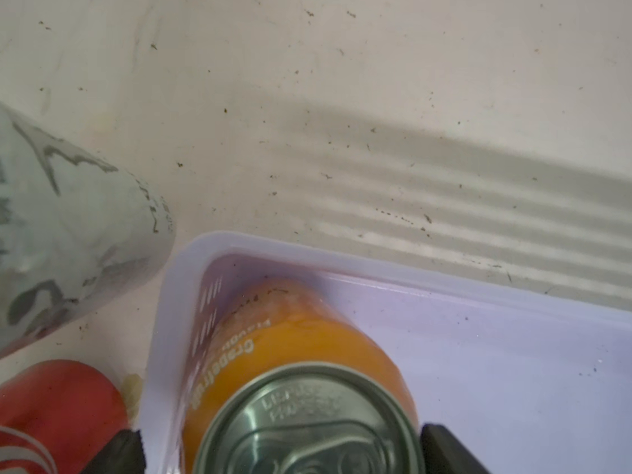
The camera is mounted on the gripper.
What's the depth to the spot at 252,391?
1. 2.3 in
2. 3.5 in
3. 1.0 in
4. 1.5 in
2.

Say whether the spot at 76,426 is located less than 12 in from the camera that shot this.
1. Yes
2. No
1.

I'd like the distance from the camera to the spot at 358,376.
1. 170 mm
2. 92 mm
2.

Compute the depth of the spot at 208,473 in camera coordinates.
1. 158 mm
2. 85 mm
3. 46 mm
2.

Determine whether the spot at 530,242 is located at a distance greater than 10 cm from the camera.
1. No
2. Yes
2.

